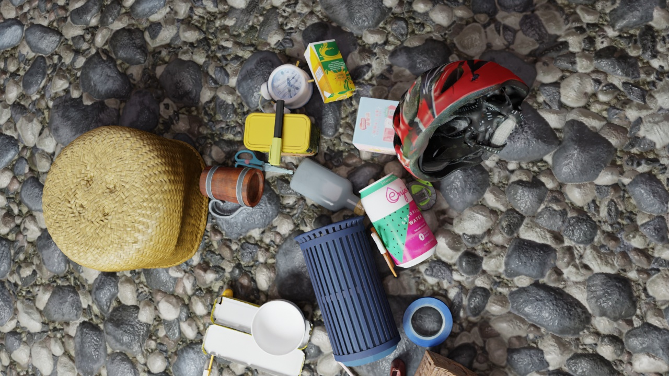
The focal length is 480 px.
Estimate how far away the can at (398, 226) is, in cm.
89.5
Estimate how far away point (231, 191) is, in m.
0.960
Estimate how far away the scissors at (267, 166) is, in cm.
101.6
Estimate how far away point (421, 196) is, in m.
0.907
